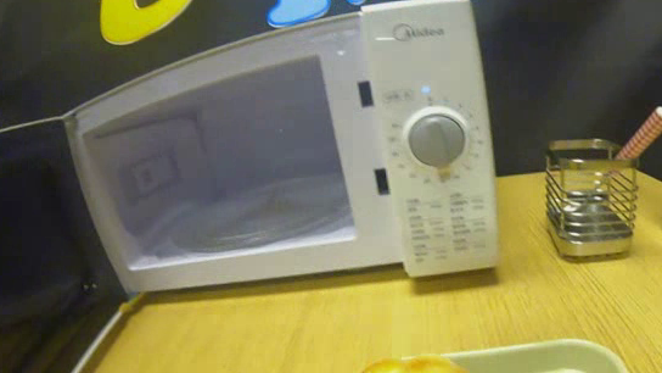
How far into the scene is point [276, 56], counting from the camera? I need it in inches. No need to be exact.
11 in

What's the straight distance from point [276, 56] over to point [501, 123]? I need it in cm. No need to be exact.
42 cm

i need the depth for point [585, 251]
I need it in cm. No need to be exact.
28 cm

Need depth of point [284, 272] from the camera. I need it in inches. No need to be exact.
14 in

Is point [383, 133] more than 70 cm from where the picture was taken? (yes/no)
no

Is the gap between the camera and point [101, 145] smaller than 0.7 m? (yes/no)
yes

